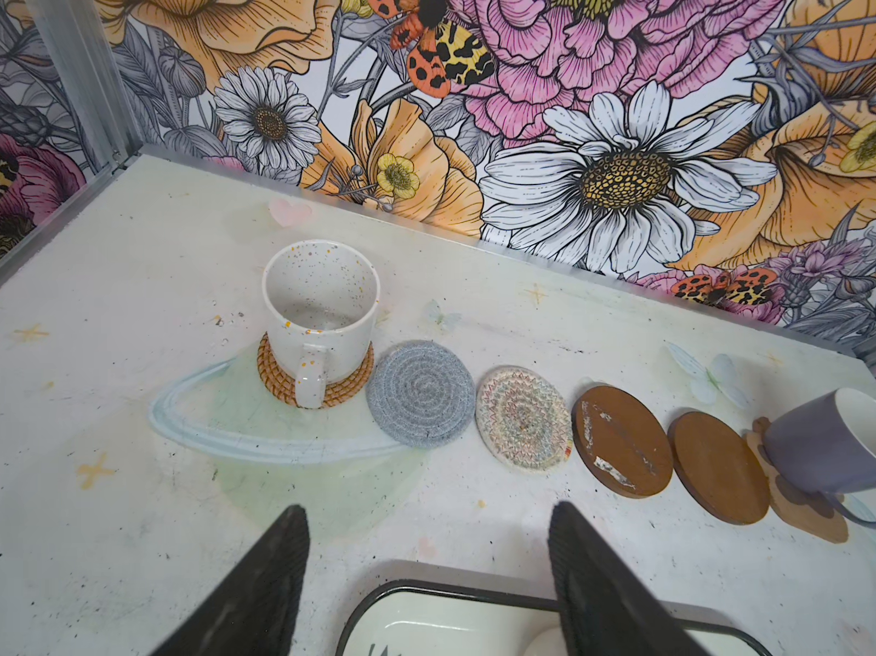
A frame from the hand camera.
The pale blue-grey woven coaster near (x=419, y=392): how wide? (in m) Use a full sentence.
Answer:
The physical width of the pale blue-grey woven coaster near (x=419, y=392) comes out to 0.105 m.
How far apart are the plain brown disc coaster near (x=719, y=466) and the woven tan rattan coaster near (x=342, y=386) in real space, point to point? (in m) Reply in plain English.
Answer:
Straight-line distance, the plain brown disc coaster near (x=719, y=466) to the woven tan rattan coaster near (x=342, y=386): 0.406 m.
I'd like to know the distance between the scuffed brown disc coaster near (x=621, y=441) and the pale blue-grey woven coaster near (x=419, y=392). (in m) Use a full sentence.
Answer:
The distance of the scuffed brown disc coaster near (x=621, y=441) from the pale blue-grey woven coaster near (x=419, y=392) is about 0.217 m.
